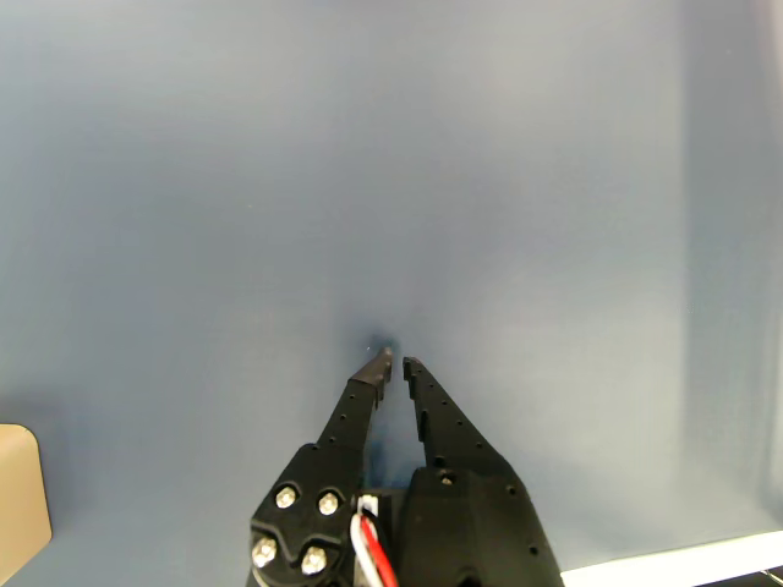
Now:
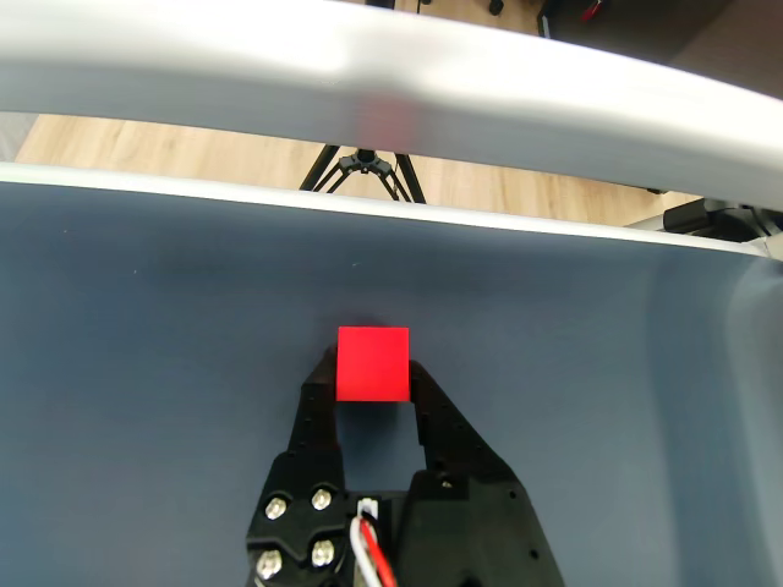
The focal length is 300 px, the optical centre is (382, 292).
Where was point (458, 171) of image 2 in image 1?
out of view
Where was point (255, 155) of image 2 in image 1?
out of view
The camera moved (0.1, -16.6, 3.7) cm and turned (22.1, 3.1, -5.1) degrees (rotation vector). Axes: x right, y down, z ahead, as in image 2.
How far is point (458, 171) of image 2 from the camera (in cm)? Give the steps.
Match in image 1: out of view, so can't triangulate
Estimated depth ≈ 96.3 cm
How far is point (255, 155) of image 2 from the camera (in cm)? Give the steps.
Match in image 1: out of view, so can't triangulate
Estimated depth ≈ 82.0 cm
